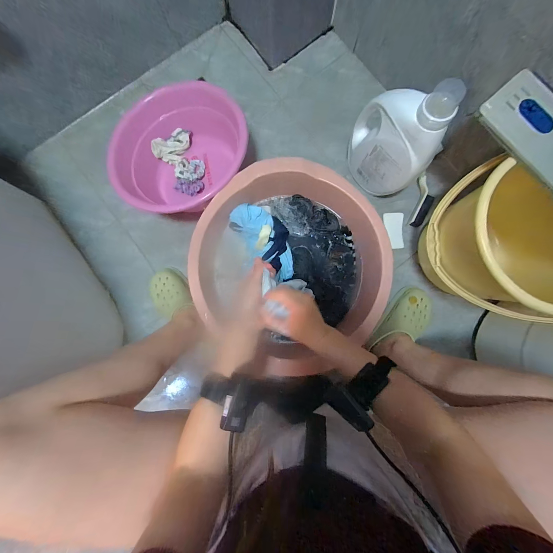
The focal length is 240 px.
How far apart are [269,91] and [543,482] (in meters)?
0.964

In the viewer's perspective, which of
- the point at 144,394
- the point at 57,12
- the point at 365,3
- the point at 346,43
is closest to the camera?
the point at 144,394

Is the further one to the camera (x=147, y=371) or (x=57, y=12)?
(x=57, y=12)

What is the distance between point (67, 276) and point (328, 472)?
2.842ft

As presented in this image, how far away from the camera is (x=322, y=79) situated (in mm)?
727

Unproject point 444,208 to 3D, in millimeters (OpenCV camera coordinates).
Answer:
(382, -154, 548)

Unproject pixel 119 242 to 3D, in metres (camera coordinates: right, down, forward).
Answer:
(-0.453, -0.097, 0.694)

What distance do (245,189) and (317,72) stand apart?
1.622 feet

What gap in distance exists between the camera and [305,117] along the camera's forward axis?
2.347 ft

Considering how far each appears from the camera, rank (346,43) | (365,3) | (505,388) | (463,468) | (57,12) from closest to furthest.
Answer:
(463,468) → (505,388) → (57,12) → (365,3) → (346,43)

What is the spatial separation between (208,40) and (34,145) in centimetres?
61.7

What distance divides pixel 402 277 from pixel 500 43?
510 mm

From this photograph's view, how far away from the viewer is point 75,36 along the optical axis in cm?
58.4

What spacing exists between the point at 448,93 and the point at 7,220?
96.1 cm

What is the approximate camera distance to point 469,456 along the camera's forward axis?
0.264 m

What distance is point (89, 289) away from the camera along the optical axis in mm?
806

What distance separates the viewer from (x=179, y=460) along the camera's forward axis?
12.03 inches

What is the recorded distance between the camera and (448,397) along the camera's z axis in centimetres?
41.6

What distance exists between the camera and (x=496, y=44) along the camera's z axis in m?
0.473

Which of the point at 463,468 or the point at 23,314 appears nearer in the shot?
the point at 463,468

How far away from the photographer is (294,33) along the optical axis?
0.687 meters

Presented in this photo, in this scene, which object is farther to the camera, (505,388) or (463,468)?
(505,388)

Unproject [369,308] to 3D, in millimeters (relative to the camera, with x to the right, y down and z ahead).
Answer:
(201, 68, 519)
